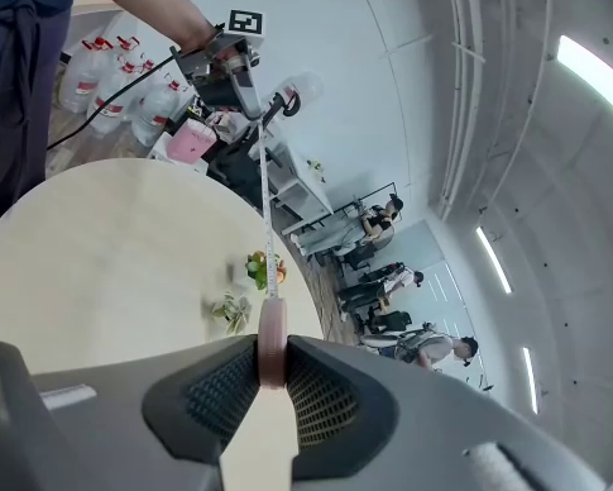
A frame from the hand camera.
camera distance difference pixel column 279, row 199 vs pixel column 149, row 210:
2579 mm
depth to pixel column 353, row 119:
1960 mm
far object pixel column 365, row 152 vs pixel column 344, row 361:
Pixel column 365, row 152
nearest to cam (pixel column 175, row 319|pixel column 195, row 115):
Pixel column 175, row 319
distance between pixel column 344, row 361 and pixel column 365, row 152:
2845 mm
